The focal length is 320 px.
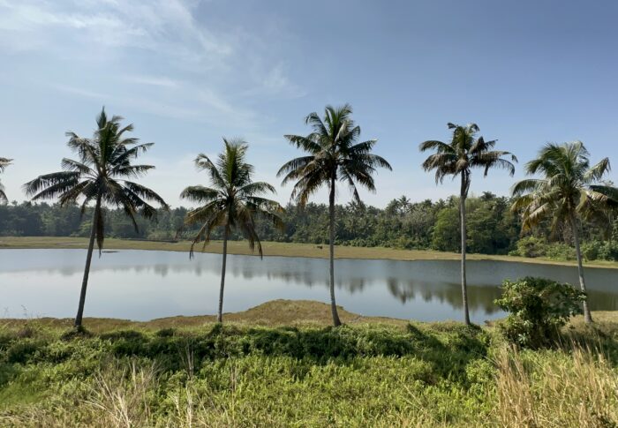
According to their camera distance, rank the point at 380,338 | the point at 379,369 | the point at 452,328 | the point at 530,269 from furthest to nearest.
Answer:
the point at 530,269 > the point at 452,328 > the point at 380,338 > the point at 379,369

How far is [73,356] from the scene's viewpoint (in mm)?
10305

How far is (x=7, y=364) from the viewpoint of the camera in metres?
9.84

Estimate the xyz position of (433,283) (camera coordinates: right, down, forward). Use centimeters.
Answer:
(1421, 793, 3684)

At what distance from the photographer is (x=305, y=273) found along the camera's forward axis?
45.2 meters

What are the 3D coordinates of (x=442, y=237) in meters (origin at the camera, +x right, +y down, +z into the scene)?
(32.34, 5.76, 78.31)

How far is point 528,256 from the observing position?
227 feet

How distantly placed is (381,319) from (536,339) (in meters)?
11.1

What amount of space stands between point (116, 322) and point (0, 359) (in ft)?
40.1

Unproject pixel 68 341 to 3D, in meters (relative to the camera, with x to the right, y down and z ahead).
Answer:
(-9.39, 4.96, 12.64)

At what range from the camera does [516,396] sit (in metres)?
3.55

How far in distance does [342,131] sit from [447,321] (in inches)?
479

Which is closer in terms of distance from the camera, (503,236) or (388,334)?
(388,334)

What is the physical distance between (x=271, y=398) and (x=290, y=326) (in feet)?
24.1

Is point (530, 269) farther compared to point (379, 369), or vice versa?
point (530, 269)

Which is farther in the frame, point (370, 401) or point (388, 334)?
point (388, 334)

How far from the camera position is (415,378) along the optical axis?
9031mm

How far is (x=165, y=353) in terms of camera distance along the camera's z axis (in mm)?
10711

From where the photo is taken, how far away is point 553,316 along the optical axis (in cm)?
1125

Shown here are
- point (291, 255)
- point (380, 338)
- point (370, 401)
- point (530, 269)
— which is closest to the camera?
point (370, 401)

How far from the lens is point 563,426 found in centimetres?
352

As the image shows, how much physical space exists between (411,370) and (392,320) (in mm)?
12586

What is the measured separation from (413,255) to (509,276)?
95.8 ft
